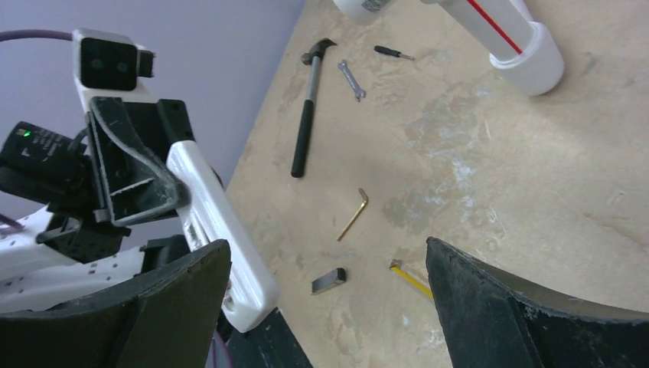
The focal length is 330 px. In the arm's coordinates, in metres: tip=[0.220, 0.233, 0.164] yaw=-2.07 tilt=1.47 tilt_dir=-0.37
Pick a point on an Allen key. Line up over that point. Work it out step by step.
Allen key: pixel (363, 195)
Where the gripper would land: (498, 300)
Offset right in the picture: about -0.110 m
Offset up in the picture: about 0.135 m
Picture right, in the arm's axes = (cos(yaw), sin(yaw)) = (cos(-2.07), sin(-2.07)) = (-0.479, -0.878)
Picture up, in the arm's axes = (-sin(yaw), cos(yaw)) = (0.878, -0.479)
Move = offset right * picture right + offset up * picture up = -0.110 * (-0.479, -0.878) + 0.135 * (0.878, -0.479) = (0.171, 0.032) m
New position = tip + move = (0.220, 0.233) + (0.171, 0.032) = (0.391, 0.265) m
Distance to move = sqrt(0.171^2 + 0.032^2) = 0.174 m
Lined up before the move (within 0.02 m)? 0.174 >= 0.02, so no
